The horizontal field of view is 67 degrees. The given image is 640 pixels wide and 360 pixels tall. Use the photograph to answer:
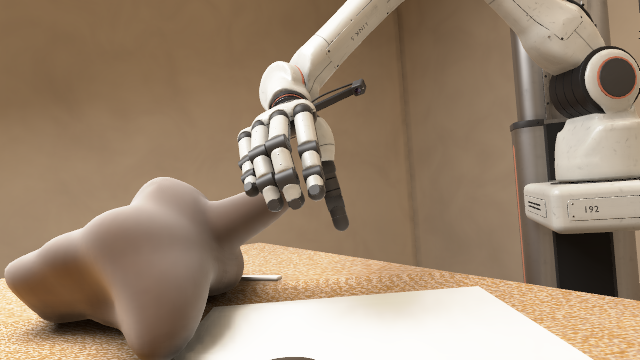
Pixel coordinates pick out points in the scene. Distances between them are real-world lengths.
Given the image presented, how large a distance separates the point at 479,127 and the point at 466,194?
50.1cm

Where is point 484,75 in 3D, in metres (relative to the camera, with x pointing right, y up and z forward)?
(1.142, 0.725, 3.359)

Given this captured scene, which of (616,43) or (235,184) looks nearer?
(616,43)

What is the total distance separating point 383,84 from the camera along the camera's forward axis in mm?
3985

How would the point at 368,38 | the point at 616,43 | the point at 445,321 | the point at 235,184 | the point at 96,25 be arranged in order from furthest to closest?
the point at 368,38 > the point at 235,184 > the point at 96,25 > the point at 616,43 > the point at 445,321

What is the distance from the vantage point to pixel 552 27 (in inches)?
32.92

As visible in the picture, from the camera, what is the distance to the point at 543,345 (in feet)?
1.36

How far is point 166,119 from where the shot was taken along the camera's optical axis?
307.7cm

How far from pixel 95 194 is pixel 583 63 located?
269.7 centimetres

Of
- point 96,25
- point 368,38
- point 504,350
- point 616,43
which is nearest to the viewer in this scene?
point 504,350

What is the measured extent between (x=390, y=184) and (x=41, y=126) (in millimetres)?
2504

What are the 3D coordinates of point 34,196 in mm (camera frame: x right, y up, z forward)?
(-1586, -92, 2689)

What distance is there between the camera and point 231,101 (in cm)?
330.5

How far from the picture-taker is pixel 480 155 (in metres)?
3.43

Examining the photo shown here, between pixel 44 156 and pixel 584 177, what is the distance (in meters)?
2.76

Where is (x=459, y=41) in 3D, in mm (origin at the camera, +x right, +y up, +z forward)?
(1018, 1011, 3533)

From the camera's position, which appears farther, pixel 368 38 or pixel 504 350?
pixel 368 38

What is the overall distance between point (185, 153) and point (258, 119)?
8.669 feet

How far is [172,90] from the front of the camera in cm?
310.6

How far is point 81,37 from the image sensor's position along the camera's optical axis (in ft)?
9.35

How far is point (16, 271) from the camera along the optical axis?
1.913 feet

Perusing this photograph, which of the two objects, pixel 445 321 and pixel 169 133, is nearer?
pixel 445 321

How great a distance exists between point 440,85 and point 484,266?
1393 mm
